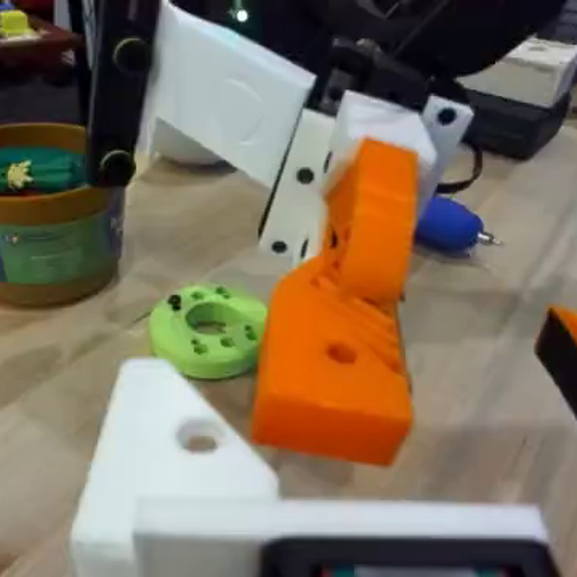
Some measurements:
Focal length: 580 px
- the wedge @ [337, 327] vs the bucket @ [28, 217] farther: bucket
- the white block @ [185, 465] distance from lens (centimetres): 12.6
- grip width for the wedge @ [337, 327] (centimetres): 3.8
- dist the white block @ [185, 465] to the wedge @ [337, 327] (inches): 2.4
